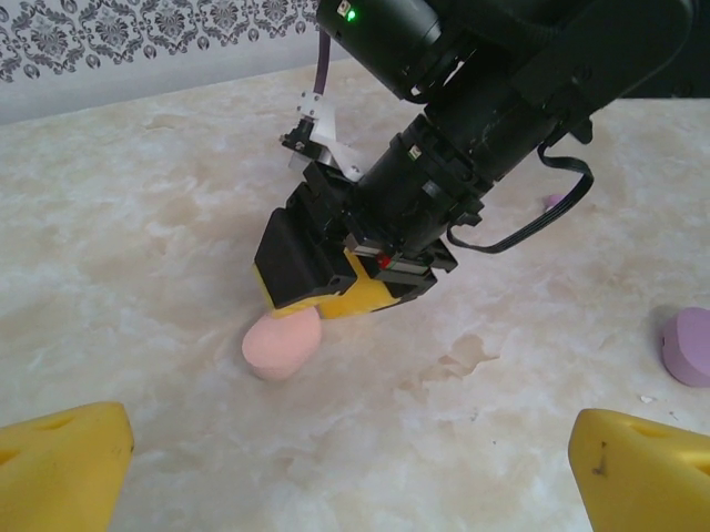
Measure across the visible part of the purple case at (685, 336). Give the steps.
Actual span ≈ 5.6 cm
Endpoints: (685, 308), (685, 384)
Span in the image = 384 - 308 = 76 px
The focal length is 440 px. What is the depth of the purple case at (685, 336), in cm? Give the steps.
Distance = focal length * actual span / span in the image = 440 * 5.6 / 76 = 32.4 cm
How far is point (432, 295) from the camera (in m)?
0.35
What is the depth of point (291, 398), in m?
0.30
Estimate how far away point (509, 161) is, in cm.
21.5
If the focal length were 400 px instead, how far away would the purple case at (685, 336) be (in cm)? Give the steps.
Distance = focal length * actual span / span in the image = 400 * 5.6 / 76 = 29.5 cm
